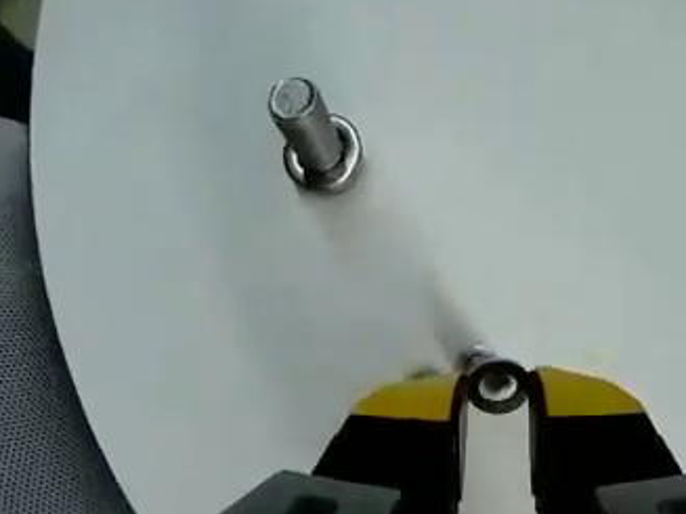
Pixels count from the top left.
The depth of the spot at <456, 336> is 18.9 cm.
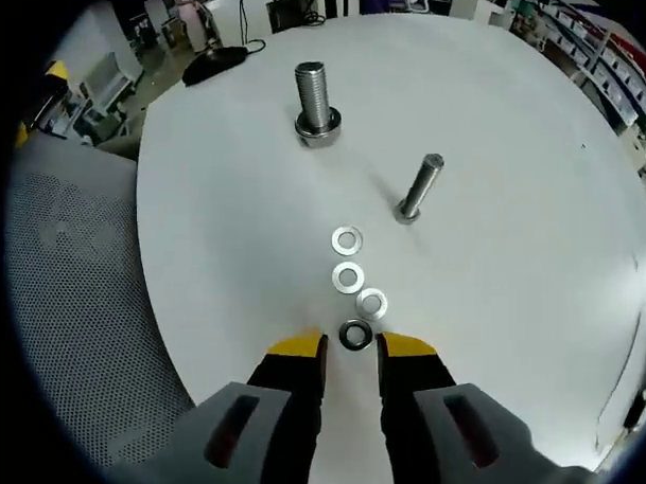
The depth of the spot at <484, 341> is 11.3 cm.
